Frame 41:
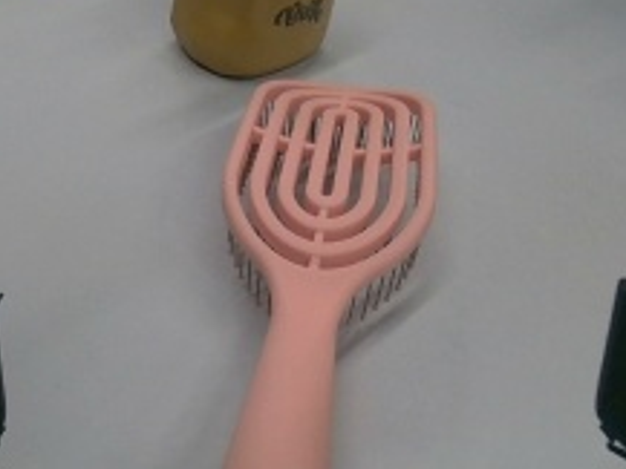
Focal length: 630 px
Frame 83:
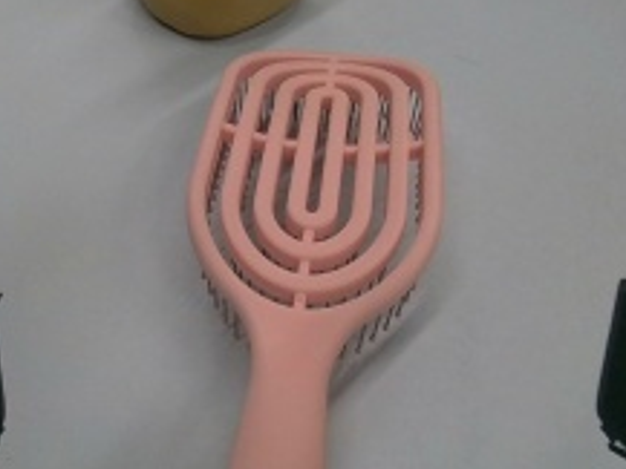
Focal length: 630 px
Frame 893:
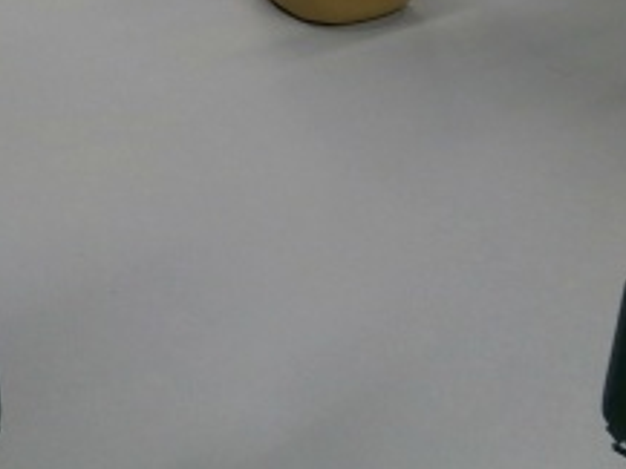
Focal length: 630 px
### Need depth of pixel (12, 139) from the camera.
about 8.2 inches

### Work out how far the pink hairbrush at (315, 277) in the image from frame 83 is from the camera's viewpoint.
about 6.7 inches

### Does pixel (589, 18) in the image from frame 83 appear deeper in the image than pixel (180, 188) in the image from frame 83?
yes

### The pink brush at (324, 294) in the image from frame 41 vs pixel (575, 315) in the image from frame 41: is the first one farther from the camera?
no

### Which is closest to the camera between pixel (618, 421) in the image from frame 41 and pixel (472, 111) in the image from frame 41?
pixel (618, 421) in the image from frame 41

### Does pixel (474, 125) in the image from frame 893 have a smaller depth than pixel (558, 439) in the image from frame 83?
no

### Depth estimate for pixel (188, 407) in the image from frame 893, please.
about 5.8 inches

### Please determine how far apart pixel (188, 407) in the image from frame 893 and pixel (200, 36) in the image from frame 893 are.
about 7.6 inches

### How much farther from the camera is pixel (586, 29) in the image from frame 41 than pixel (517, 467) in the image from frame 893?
10.6 inches

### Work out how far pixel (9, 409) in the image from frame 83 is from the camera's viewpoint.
about 6.3 inches

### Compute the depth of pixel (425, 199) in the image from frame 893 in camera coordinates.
about 8.8 inches

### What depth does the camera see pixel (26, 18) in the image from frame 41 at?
about 13.4 inches

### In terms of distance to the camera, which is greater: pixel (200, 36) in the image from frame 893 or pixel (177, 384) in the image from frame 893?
pixel (200, 36) in the image from frame 893

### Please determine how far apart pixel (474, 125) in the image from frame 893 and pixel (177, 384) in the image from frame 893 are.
about 6.8 inches

